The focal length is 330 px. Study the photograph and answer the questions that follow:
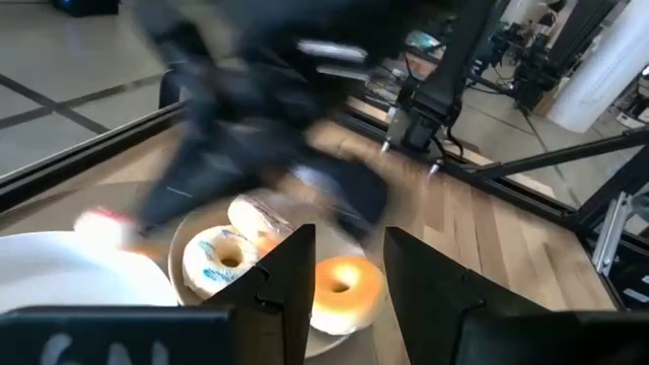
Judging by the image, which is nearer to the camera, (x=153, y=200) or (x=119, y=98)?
(x=153, y=200)

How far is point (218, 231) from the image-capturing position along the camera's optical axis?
0.320m

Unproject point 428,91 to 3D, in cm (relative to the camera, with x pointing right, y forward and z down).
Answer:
(18.5, 59.9, -17.3)

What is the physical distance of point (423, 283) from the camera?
7.6 cm

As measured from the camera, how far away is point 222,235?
0.318 m

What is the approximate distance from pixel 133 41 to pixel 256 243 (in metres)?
3.517

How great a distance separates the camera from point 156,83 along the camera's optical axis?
252.3cm

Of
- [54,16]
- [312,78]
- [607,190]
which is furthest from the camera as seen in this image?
[54,16]

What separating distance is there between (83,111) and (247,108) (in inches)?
92.70

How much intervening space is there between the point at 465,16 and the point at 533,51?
1.452 meters

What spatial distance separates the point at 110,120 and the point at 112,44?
4.268 ft

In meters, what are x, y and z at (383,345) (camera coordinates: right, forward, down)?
(0.057, 0.329, 0.159)

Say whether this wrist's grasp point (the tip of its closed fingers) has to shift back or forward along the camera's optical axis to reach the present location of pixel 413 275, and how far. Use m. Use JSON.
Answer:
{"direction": "back", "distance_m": 0.029}

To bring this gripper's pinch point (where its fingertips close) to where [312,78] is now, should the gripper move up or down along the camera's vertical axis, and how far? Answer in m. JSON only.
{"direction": "up", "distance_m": 0.069}

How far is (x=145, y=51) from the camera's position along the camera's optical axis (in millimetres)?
2931

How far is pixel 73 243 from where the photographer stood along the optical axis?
280mm

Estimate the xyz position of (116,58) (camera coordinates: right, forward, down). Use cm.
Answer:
(-171.2, 264.1, -104.2)

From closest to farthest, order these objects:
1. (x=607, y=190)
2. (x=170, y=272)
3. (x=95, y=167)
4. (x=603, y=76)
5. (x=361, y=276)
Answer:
(x=170, y=272)
(x=361, y=276)
(x=95, y=167)
(x=607, y=190)
(x=603, y=76)

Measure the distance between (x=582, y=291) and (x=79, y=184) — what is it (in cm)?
71.8

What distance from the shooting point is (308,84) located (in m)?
0.153

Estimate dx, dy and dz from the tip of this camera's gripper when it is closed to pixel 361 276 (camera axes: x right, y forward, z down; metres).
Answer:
(0.022, 0.198, 0.065)

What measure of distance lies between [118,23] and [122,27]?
0.250 feet

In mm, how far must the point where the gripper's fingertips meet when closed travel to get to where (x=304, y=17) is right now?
86

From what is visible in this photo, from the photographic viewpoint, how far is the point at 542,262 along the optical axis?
0.542 meters

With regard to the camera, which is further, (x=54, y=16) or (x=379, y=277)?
(x=54, y=16)

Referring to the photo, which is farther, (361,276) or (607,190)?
(607,190)

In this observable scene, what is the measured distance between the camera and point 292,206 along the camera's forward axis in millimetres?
403
